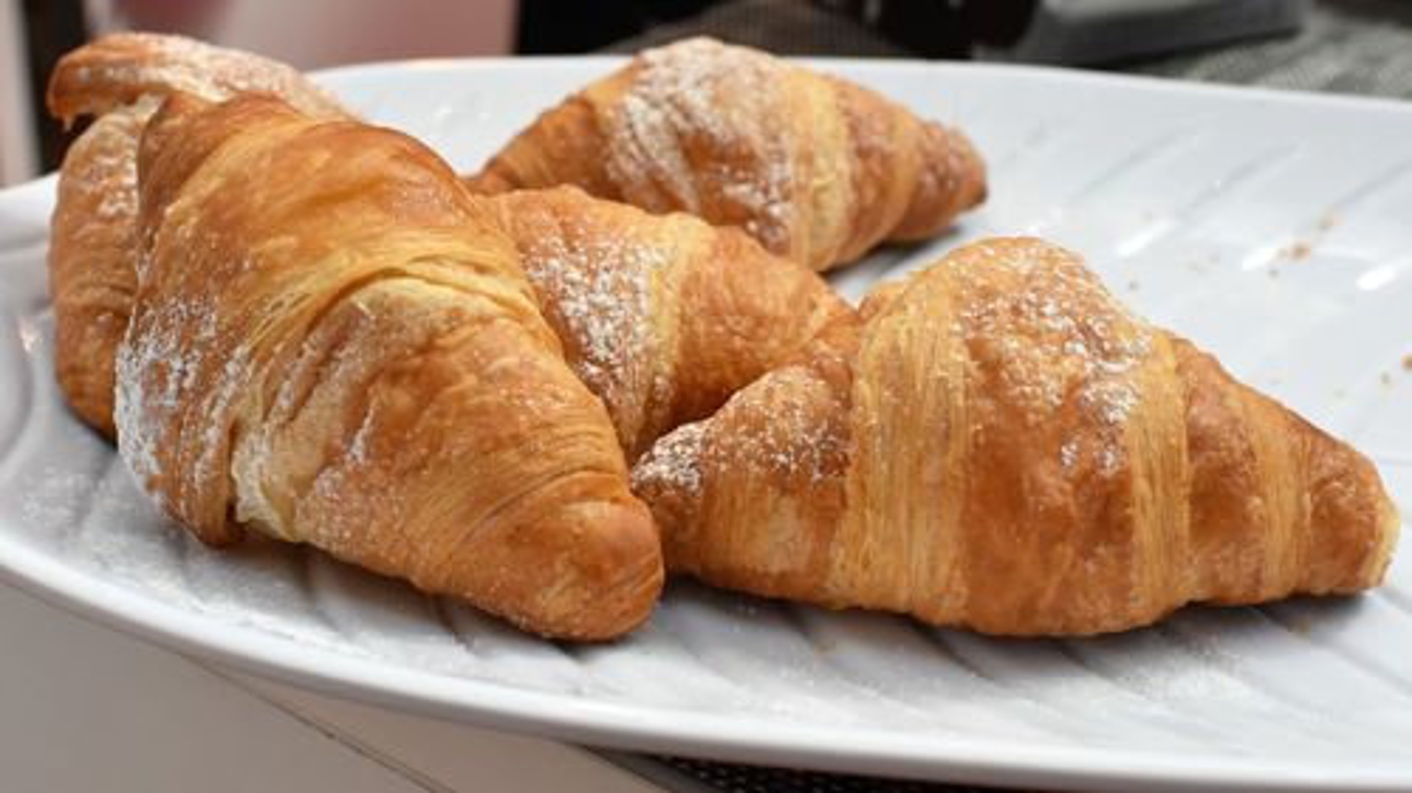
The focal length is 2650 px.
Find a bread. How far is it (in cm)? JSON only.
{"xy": [1012, 467], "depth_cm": 47.3}
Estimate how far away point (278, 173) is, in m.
0.488
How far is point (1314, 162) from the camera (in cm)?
69.3
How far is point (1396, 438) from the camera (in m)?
0.569
